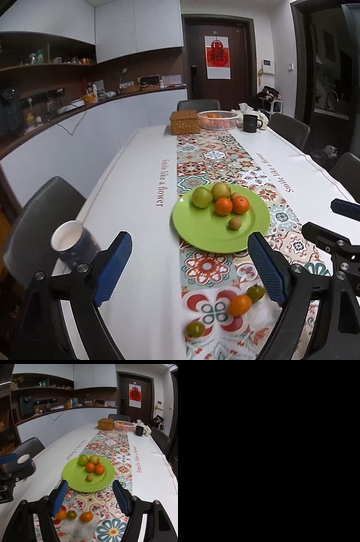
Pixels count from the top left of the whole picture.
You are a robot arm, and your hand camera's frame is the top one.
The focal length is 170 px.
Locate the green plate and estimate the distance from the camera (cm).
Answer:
(205, 235), 32.2 cm

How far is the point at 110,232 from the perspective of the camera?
14.34 inches

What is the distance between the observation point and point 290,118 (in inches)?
30.18

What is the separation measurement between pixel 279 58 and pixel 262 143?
1.812 metres

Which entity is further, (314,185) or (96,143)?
(96,143)

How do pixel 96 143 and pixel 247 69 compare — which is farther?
pixel 247 69

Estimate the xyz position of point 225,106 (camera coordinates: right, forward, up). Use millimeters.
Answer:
(641, 2219, 1056)

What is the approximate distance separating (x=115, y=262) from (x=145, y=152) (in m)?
0.684

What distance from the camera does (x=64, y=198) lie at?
0.439 meters

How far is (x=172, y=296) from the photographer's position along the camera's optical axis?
0.229 meters

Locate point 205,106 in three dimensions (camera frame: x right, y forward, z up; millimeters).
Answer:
(205, 1293, 601)

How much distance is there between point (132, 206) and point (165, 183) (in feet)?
0.428

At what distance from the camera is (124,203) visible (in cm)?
45.1

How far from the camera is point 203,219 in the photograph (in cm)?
36.7

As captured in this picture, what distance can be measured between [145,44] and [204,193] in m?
1.861

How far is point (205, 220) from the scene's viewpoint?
0.364 m

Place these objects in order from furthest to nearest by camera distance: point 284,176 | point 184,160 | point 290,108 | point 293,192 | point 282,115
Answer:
point 290,108, point 282,115, point 184,160, point 284,176, point 293,192

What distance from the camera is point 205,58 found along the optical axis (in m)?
1.856
